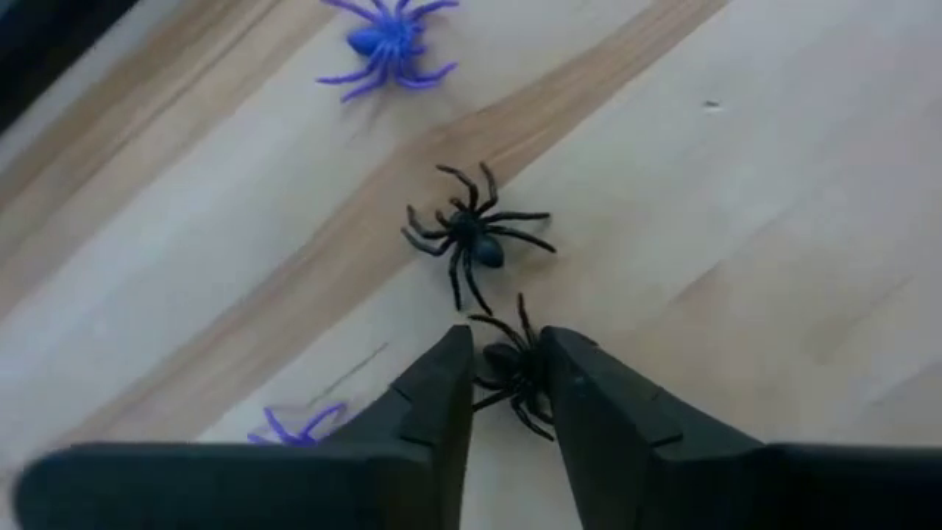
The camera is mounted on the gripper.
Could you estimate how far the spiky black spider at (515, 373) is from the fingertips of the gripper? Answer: ~1.5cm
